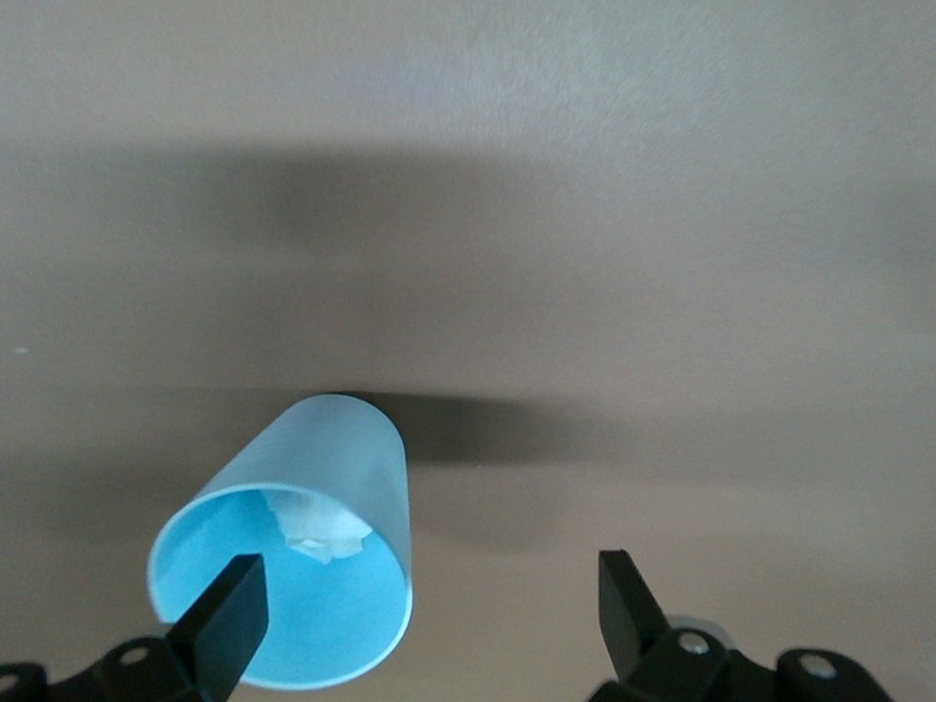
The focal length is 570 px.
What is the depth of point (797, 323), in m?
0.222
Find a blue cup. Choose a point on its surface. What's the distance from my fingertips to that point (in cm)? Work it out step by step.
Where the fingertips would meet: pixel (434, 559), depth: about 16.4 cm
Blue cup: pixel (332, 454), depth: about 17.9 cm
Ahead = object depth - fingertip depth = 17.9 - 16.4 = 1.5 cm
Right of the fingertips: about -3.3 cm
Down from the fingertips: about -2.8 cm
Distance = sqrt(ahead^2 + right^2 + down^2) = sqrt(1.5^2 + (-3.3)^2 + (-2.8)^2) = 4.6 cm
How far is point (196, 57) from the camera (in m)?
0.187
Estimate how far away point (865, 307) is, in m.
0.220
